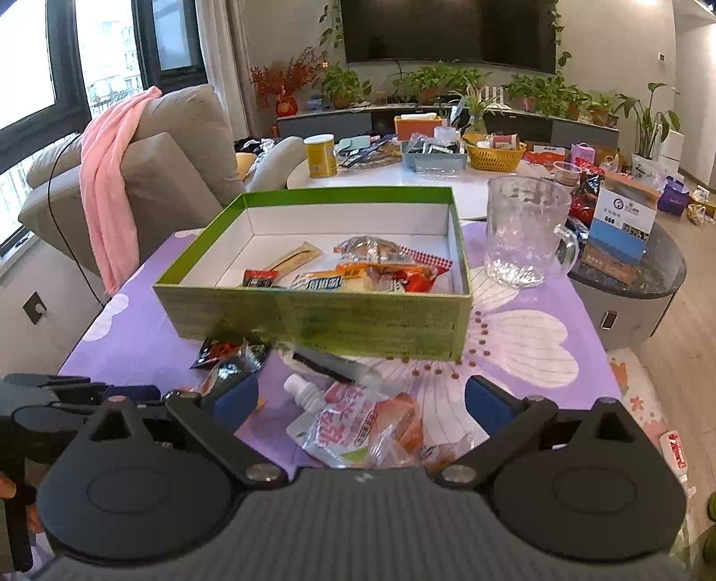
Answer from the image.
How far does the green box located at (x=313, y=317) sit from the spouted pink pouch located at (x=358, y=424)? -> 9.2 cm
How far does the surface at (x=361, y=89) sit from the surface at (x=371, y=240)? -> 229.8 cm
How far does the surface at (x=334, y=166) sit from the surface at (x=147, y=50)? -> 154.4 cm
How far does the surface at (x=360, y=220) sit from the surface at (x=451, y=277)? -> 14.8 cm
